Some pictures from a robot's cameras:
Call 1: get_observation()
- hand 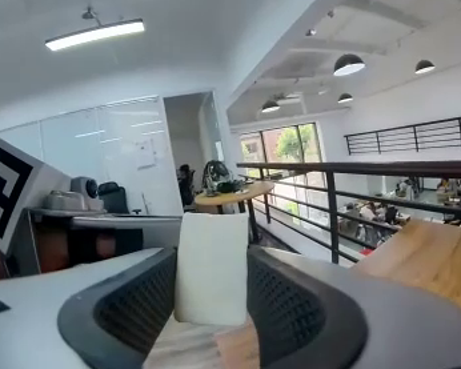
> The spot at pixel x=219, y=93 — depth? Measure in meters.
3.22 meters
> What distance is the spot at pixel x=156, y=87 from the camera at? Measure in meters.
2.89 meters
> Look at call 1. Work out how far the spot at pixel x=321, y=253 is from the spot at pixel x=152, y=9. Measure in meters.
3.74 meters
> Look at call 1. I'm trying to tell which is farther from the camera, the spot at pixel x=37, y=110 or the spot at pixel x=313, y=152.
The spot at pixel x=313, y=152
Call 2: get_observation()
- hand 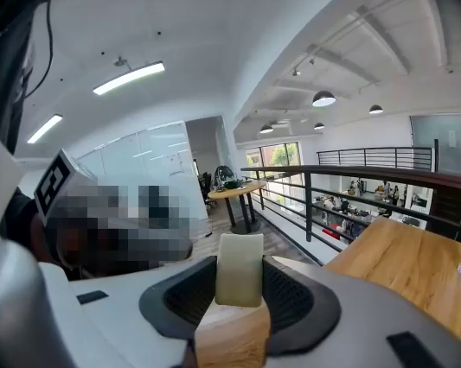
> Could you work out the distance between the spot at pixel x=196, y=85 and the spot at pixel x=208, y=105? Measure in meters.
0.59 meters
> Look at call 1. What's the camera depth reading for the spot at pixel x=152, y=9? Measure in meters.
2.10 meters
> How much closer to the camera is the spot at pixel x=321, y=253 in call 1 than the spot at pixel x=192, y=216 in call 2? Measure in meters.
1.12 meters
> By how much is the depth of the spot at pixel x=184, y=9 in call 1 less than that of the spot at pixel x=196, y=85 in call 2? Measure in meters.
0.35 meters
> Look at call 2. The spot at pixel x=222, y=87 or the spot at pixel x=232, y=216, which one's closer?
The spot at pixel x=232, y=216
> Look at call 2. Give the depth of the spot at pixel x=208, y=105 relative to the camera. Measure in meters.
2.79 meters
